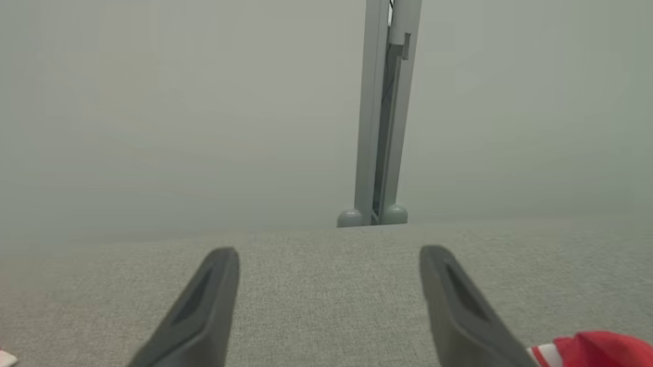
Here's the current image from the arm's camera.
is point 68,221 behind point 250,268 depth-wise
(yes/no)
yes
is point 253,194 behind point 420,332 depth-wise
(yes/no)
yes
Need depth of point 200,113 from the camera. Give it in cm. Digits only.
63.6
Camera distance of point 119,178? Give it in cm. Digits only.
65.9
